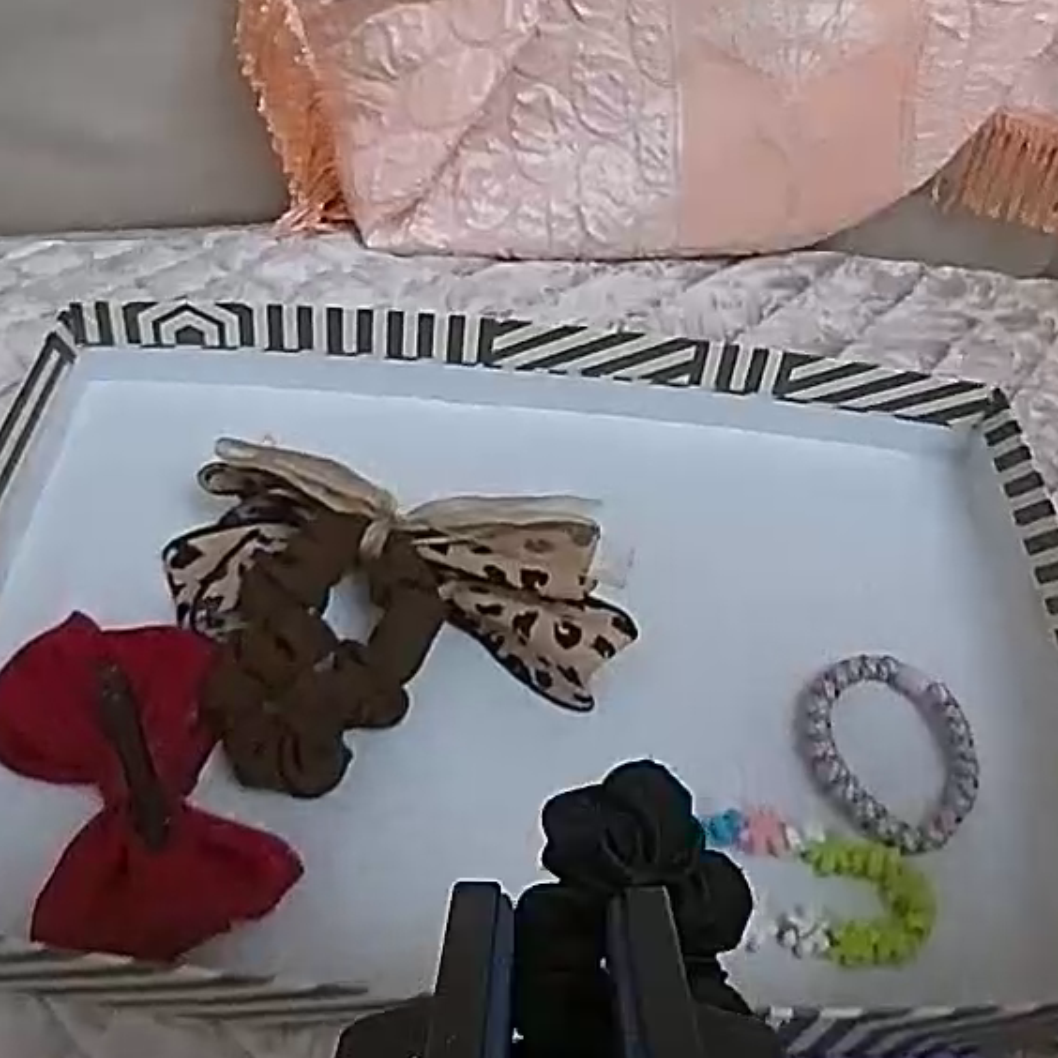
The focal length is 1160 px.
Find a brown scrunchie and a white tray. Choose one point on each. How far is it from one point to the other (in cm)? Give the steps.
Brown scrunchie: at (287, 687), depth: about 29.0 cm
White tray: at (800, 511), depth: about 38.1 cm
Gap in the image plane: about 16.1 cm
Depth gap = 38.1 - 29.0 = 9.1 cm
Straight-line distance = sqrt(gap in the image plane^2 + depth gap^2) = sqrt(16.1^2 + 9.1^2) = 18.5 cm
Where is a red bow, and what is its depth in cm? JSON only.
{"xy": [90, 704], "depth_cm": 28.8}
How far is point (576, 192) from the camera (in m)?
0.455
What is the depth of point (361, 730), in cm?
30.9
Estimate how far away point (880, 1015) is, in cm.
23.9
